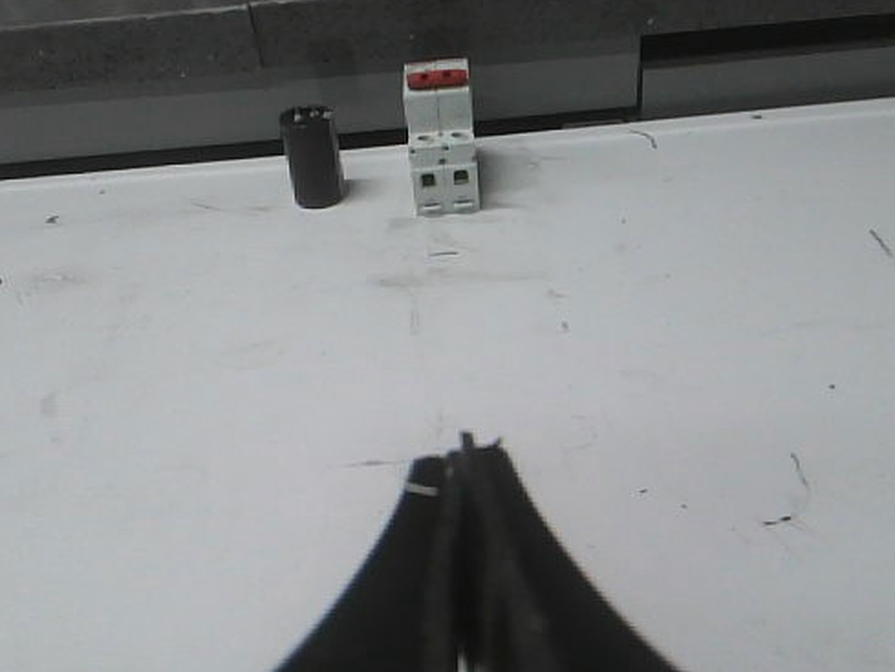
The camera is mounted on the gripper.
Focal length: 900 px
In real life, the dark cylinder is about 56 mm long.
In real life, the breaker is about 80 mm long.
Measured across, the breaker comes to 35 mm.
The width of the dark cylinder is 29 mm.
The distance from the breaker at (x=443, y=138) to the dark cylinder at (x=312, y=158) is 76 mm.
